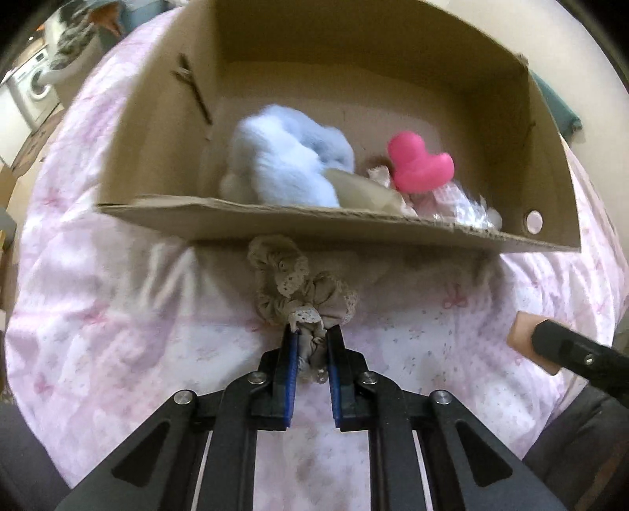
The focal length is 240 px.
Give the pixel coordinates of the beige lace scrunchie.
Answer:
(303,291)

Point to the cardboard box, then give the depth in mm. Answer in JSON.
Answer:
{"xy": [165, 130], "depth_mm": 91}

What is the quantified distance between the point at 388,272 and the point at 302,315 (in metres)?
0.072

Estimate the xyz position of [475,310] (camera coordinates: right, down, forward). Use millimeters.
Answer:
(125, 33, 152)

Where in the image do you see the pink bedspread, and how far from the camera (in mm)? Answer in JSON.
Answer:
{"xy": [118, 315], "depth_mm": 118}

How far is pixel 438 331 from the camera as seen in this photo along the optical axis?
0.145m

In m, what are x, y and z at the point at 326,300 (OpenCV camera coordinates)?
(0.007, 0.017, 0.125)

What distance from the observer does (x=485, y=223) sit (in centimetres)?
13.7

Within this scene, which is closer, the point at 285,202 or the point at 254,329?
the point at 285,202

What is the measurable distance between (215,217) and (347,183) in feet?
0.265

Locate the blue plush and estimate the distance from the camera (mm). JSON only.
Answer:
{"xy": [283, 165], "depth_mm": 84}

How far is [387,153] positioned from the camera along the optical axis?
0.569 ft

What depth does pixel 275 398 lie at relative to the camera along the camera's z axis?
0.072 m

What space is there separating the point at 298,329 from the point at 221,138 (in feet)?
0.491

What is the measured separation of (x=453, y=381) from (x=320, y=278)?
0.384 ft

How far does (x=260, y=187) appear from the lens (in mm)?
86

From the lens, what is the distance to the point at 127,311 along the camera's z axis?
12.0cm

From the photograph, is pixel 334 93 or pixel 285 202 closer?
pixel 285 202

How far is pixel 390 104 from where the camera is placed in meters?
0.178

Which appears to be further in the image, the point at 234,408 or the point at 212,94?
the point at 212,94

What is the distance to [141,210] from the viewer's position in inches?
2.44
